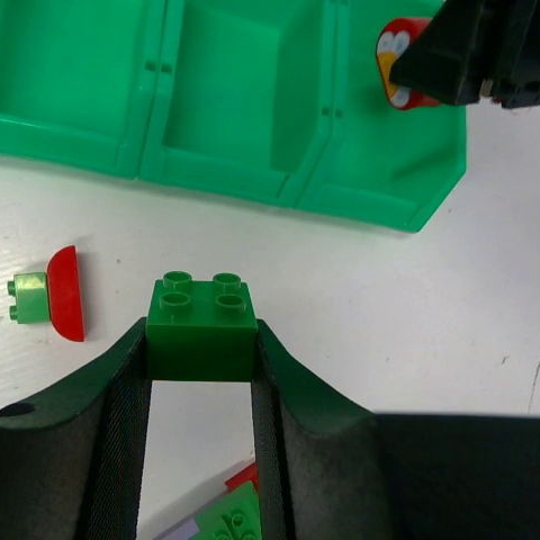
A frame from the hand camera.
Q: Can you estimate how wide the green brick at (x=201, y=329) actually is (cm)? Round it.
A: In reality, the green brick at (x=201, y=329) is 3 centimetres wide.
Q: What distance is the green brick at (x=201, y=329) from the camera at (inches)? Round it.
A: The green brick at (x=201, y=329) has a depth from the camera of 5 inches.
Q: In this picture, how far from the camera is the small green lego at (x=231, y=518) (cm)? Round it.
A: The z-distance from the camera to the small green lego at (x=231, y=518) is 29 centimetres.
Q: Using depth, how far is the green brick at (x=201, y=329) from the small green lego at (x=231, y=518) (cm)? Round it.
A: The vector from the green brick at (x=201, y=329) to the small green lego at (x=231, y=518) has a length of 22 centimetres.
